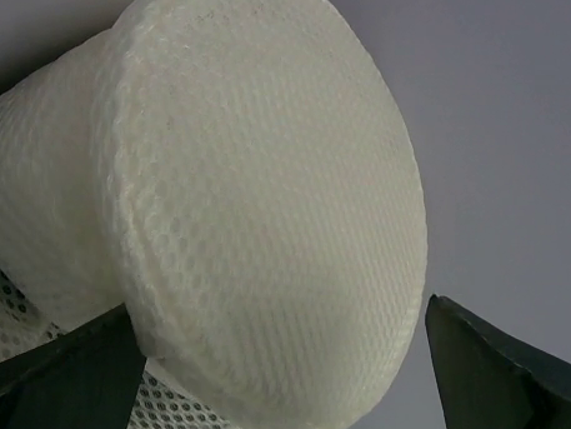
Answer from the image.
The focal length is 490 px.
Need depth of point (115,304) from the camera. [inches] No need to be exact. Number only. 5
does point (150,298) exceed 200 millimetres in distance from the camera no
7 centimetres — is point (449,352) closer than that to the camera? no
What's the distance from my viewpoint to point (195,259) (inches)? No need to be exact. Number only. 5
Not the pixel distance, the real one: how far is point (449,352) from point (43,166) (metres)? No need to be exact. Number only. 0.12
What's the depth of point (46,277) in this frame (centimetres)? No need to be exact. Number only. 14
